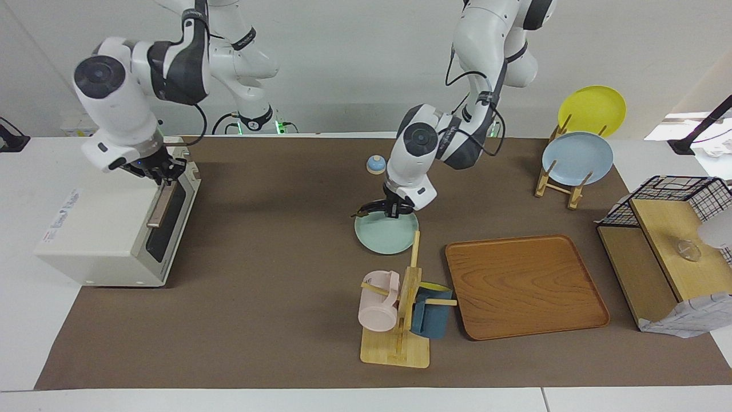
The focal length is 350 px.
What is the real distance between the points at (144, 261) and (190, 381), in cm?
28.6
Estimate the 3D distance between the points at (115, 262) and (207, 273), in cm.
21.7
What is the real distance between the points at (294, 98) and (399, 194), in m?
1.251
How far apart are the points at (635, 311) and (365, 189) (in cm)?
78.9
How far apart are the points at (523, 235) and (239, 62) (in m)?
0.997
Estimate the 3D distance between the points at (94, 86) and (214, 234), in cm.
55.6
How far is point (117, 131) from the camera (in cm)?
58.7
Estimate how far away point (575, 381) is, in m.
0.798
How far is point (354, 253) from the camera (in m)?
0.980
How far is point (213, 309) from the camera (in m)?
0.881
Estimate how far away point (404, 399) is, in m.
0.772
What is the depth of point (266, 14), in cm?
149.0
